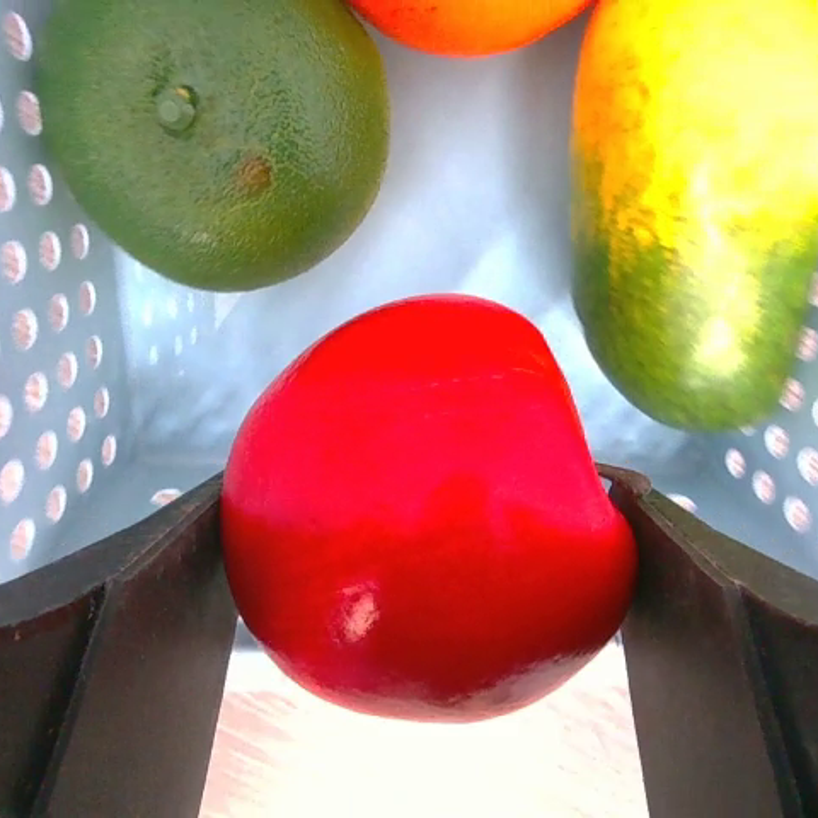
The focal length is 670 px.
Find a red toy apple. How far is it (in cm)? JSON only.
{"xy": [428, 546], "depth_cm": 9.8}
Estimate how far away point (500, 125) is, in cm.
18.6
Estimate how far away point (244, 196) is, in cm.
13.8
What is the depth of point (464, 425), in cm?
10.4
